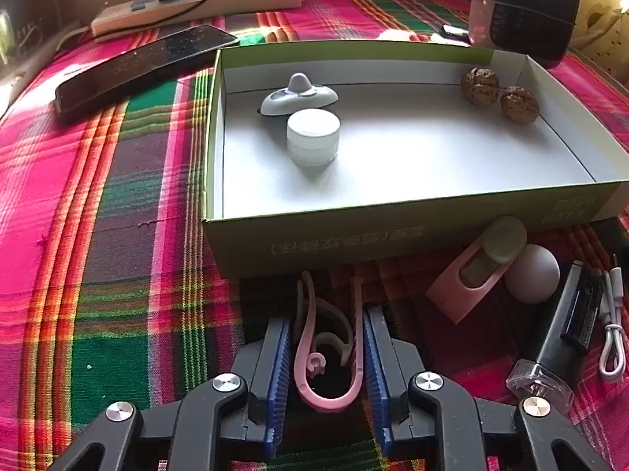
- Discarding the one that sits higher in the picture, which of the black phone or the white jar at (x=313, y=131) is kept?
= the white jar
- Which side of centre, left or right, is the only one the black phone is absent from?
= right
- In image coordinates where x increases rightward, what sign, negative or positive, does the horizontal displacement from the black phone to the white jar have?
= positive
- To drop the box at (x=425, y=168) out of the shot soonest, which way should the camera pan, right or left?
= left
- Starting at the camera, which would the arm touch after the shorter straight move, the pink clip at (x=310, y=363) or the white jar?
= the pink clip
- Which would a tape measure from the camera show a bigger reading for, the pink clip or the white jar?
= the white jar
